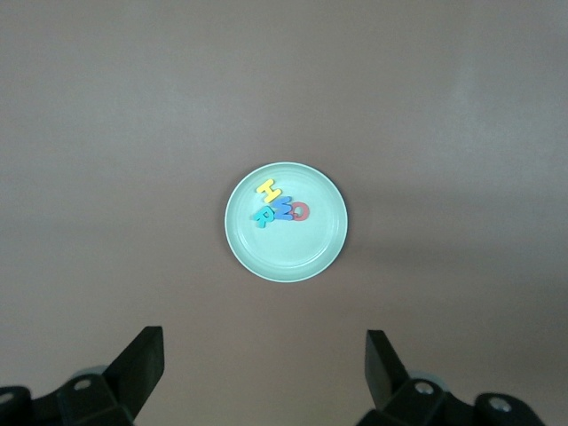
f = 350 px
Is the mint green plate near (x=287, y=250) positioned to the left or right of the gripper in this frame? From what I can see, right.
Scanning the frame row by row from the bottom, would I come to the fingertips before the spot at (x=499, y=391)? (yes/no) No.
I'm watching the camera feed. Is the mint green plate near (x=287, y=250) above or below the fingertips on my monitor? In the shot, the mint green plate near (x=287, y=250) is above the fingertips.
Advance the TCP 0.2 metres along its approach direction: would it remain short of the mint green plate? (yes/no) Yes.
